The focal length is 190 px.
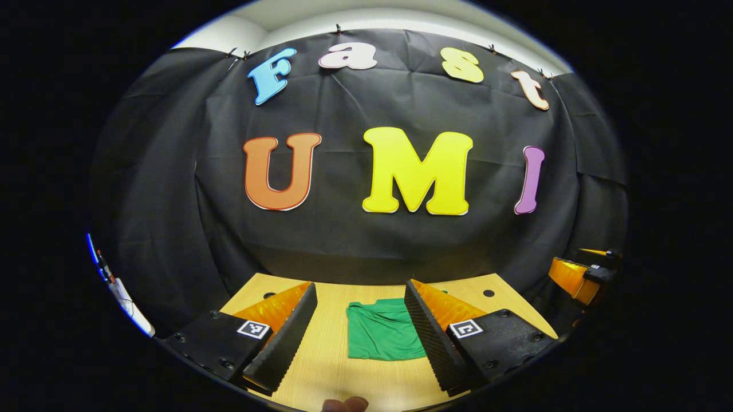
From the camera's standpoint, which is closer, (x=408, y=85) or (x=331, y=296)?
(x=408, y=85)

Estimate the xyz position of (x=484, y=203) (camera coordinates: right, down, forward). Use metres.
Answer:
(0.395, -0.023, 0.508)

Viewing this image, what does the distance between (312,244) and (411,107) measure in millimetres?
581

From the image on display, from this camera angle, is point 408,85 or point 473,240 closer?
point 408,85

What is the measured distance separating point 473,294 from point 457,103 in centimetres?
75.8

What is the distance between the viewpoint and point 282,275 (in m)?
0.633

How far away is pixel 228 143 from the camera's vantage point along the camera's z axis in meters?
0.487

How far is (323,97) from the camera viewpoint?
0.469 m

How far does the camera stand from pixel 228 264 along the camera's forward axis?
602mm

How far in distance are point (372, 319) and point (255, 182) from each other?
0.608m

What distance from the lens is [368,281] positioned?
0.630 meters

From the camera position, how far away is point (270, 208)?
1.785ft

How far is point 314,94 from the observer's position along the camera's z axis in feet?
1.532

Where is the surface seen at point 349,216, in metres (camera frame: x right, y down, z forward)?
(-0.044, 0.021, 0.540)

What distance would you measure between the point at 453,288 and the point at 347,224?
48.1 cm

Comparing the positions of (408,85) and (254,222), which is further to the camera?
(254,222)

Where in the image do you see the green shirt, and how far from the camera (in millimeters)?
[385, 337], 374 millimeters

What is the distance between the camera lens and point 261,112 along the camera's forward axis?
0.477 m

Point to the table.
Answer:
[321,367]
